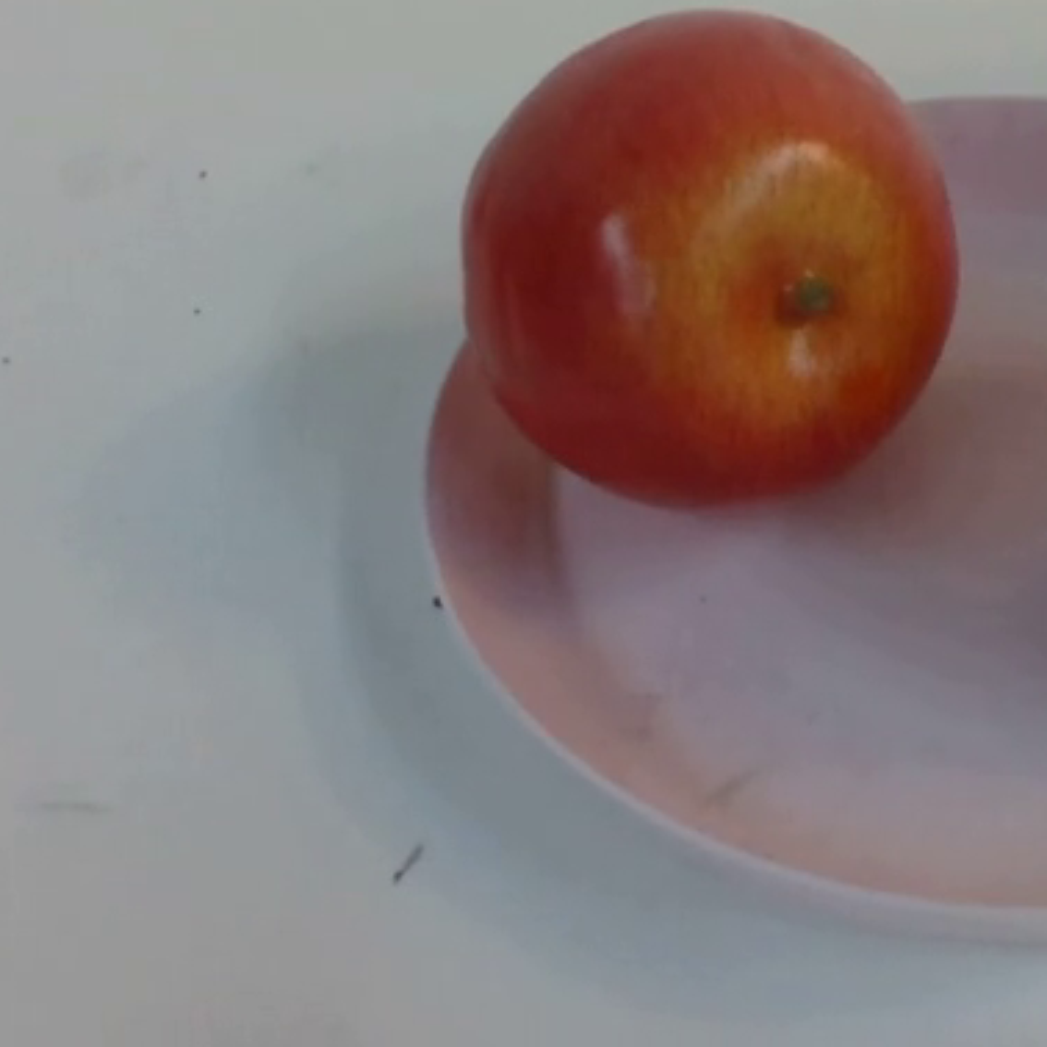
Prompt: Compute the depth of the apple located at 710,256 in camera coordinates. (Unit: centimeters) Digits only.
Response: 22.3

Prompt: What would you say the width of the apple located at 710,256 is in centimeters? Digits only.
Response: 7.1

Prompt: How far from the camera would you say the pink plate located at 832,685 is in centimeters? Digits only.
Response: 26.6

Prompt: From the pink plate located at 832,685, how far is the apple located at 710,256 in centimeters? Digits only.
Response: 8.0

